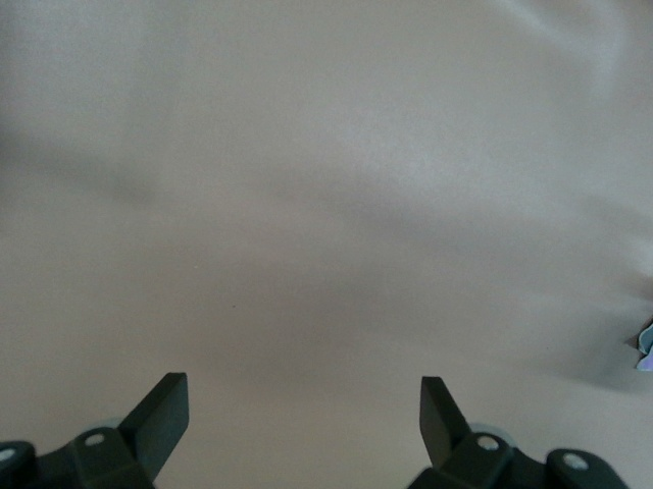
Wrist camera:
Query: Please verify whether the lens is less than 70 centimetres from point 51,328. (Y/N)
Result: Y
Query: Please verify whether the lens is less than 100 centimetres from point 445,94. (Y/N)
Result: Y
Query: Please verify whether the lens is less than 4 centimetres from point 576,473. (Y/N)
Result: N
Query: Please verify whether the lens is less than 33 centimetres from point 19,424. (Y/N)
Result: N
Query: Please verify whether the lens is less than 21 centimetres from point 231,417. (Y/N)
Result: N
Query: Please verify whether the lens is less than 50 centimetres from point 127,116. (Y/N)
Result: Y
